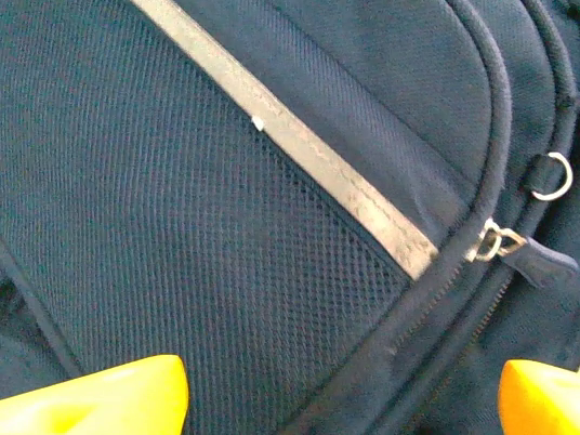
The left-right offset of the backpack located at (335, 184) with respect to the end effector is 0.2 cm to the left.
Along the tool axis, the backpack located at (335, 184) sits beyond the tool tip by 3.5 cm.
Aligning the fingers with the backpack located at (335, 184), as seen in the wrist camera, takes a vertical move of 3.3 cm up.
